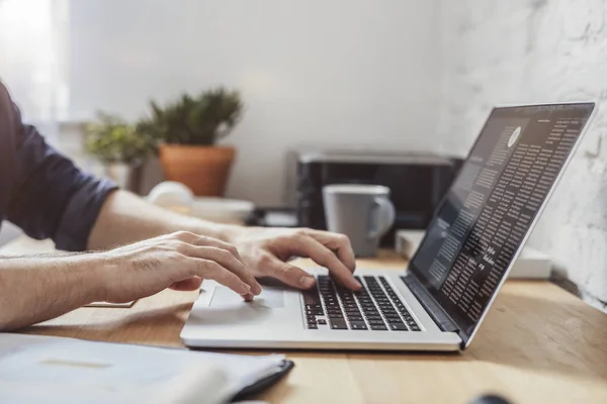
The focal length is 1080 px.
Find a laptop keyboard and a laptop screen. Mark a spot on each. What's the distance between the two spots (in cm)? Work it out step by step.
Laptop keyboard: at (356, 306), depth ~ 105.0 cm
Laptop screen: at (494, 206), depth ~ 105.4 cm
Offset across the image ~ 16.7 cm
Depth offset = 105.4 - 105.0 = 0.4 cm
Straight-line distance = sqrt(offset across the image**2 + depth offset**2) = sqrt(16.7**2 + 0.4**2) = 16.7 cm
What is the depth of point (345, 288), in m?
1.120
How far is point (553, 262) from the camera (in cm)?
125.1
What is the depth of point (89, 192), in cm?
134.3
